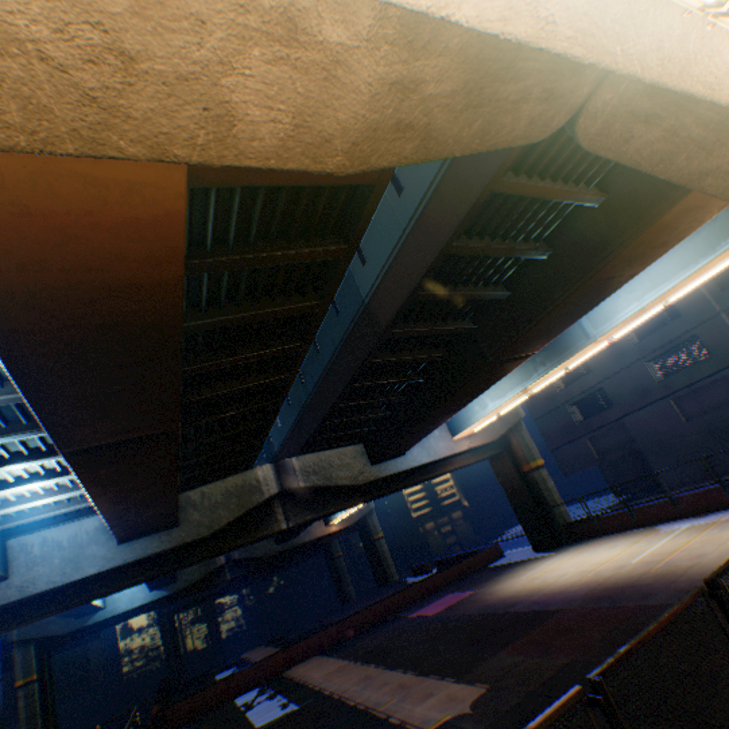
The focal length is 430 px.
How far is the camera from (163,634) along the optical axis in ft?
241

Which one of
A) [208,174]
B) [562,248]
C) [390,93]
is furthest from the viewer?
[562,248]

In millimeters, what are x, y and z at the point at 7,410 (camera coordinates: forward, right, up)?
(9268, -7492, -975)

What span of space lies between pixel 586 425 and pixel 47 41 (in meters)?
38.0

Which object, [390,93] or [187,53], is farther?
[390,93]

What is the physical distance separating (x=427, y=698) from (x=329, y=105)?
13422 mm

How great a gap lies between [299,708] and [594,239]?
57.5ft

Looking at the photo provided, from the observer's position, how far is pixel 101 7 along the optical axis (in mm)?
2219

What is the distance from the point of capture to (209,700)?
824 inches

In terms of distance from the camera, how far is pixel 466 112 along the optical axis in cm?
400

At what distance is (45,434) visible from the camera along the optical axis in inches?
392

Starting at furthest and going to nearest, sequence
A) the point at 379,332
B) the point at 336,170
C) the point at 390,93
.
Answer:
the point at 379,332 > the point at 336,170 > the point at 390,93

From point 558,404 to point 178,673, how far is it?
76.1 metres

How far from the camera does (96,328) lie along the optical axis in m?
5.55

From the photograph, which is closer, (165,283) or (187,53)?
(187,53)

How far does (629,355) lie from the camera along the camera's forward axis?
30.4 metres

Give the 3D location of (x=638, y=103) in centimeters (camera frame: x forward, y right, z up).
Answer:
(536, 342, 326)

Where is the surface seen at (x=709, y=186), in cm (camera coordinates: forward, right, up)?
(668, 543, 279)

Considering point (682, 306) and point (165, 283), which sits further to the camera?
point (682, 306)

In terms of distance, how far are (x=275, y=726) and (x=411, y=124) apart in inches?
697

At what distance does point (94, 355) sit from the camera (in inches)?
237

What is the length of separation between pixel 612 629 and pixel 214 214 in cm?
1286

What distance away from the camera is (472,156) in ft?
27.6
